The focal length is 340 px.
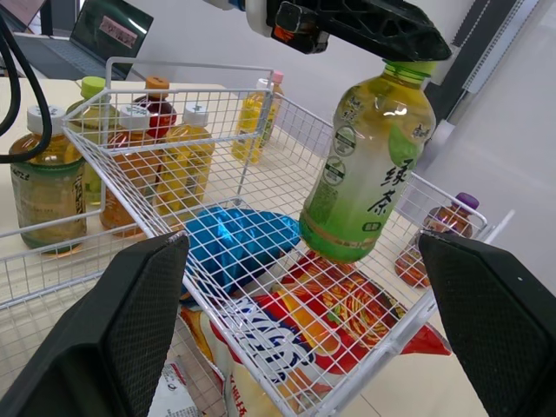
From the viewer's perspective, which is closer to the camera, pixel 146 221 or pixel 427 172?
pixel 146 221

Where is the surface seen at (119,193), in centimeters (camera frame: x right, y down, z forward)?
(-9.1, -0.9, 19.1)

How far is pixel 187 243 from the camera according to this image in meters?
0.10

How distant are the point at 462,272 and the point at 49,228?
35.7 centimetres

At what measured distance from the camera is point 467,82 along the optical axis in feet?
2.21

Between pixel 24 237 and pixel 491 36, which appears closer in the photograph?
pixel 24 237

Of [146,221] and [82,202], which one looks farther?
[82,202]

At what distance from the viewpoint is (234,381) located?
239 millimetres

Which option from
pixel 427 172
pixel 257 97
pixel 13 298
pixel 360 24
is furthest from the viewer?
pixel 427 172

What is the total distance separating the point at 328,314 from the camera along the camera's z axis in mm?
266

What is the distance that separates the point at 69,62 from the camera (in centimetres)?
102.5

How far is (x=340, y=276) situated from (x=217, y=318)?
0.17m

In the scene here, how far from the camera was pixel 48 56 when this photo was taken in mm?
1012

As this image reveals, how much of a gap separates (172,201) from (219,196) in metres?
0.12

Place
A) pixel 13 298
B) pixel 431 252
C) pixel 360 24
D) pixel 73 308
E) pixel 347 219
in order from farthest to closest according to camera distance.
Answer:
pixel 13 298 → pixel 347 219 → pixel 360 24 → pixel 431 252 → pixel 73 308

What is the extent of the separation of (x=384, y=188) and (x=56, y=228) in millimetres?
304

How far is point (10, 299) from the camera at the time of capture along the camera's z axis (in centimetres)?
29.7

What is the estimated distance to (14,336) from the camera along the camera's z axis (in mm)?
274

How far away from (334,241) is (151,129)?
0.24m

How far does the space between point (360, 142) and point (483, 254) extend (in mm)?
137

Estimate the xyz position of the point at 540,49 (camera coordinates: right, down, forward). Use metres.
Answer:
(0.472, -0.292, 0.607)

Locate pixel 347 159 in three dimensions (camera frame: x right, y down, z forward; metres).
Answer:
(0.042, -0.032, 0.211)

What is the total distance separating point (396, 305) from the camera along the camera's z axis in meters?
0.29
